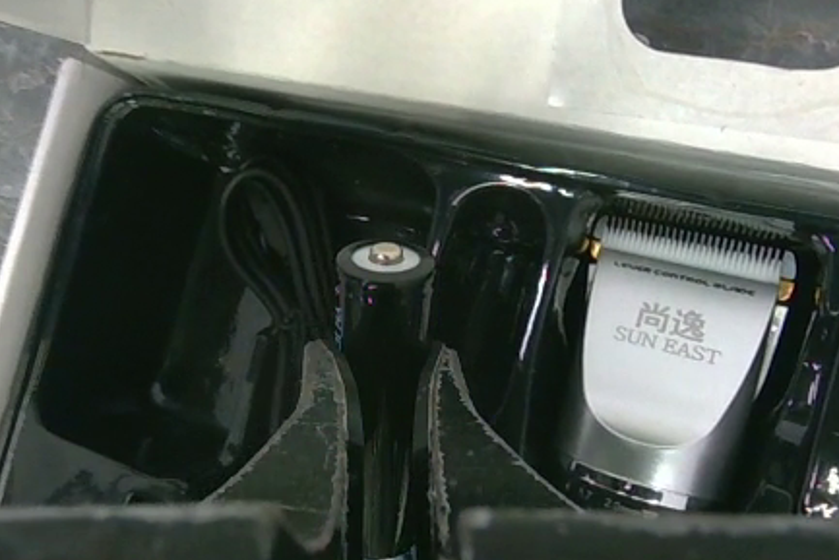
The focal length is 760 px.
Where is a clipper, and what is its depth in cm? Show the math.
Position in the image: (684, 312)
Opposite edges: (582, 348), (761, 382)
Size in pixels = sqrt((761 - 582)^2 + (382 - 348)^2) = 182 px
Physical size: about 3.6 cm
Depth = focal length * physical size / size in pixels = 760 * 3.6 / 182 = 15.0 cm
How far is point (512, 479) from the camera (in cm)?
8.5
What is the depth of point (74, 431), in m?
0.21
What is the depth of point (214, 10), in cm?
18.7
